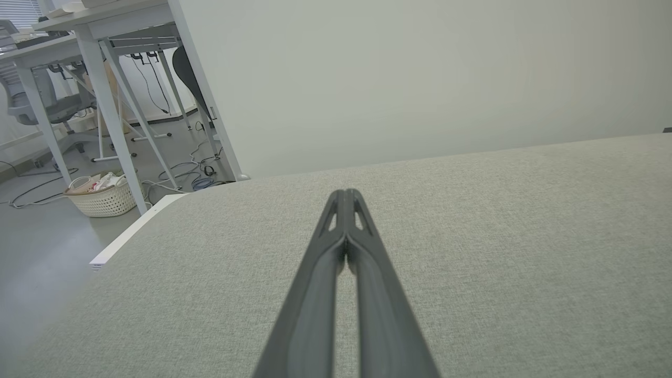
The depth of the point at x=197, y=184 is 56.5 inches.
The camera sees the point at x=487, y=280 at a depth of 9.2 inches.
Between the point at x=412, y=91 and the point at x=487, y=348, the lens is nearest to the point at x=487, y=348.
The point at x=466, y=172 appears at a camera distance of 15.8 inches.
